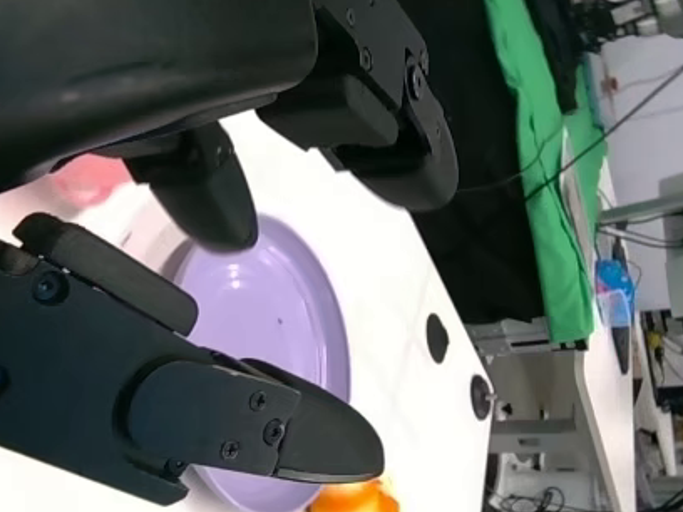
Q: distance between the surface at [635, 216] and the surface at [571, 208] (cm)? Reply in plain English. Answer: The distance from the surface at [635, 216] to the surface at [571, 208] is 55.7cm.
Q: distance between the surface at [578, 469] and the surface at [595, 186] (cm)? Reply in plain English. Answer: The distance from the surface at [578, 469] to the surface at [595, 186] is 176.1cm.
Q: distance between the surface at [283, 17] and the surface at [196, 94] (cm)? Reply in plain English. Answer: The distance from the surface at [283, 17] to the surface at [196, 94] is 1.9cm.
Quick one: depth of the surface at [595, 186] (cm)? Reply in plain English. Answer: In this image, the depth of the surface at [595, 186] is roughly 140.0cm.
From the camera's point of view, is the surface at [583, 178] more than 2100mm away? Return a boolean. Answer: false
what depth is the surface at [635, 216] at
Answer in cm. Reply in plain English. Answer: The surface at [635, 216] sits 156.7cm from the camera.
